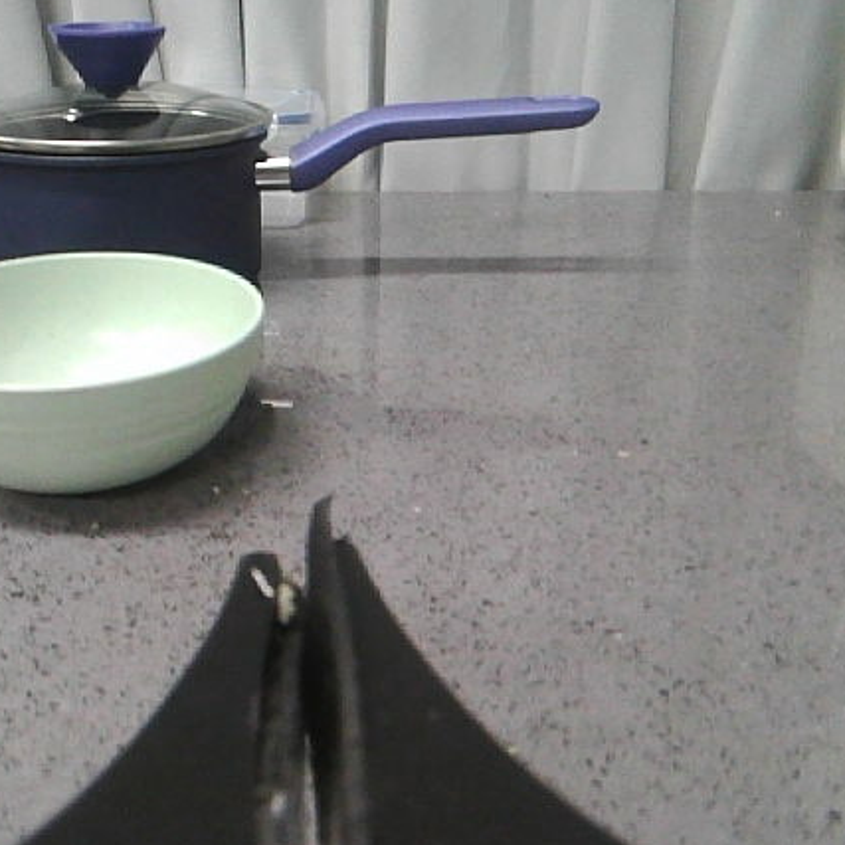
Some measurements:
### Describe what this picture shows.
A speckled grey countertop holds a pale green bowl at the left, with a dark blue lidded saucepan behind it and a clear container partly hidden beyond that. Light-coloured curtains hang in the background, and the dark jaws of a gripper reach in from the bottom. A few small crumbs are scattered on the counter.

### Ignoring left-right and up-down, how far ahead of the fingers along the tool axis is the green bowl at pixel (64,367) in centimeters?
27.4 cm

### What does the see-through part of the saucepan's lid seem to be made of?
Clear glass

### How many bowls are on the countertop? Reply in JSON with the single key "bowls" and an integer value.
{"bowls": 1}

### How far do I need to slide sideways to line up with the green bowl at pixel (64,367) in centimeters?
left 9.5 cm

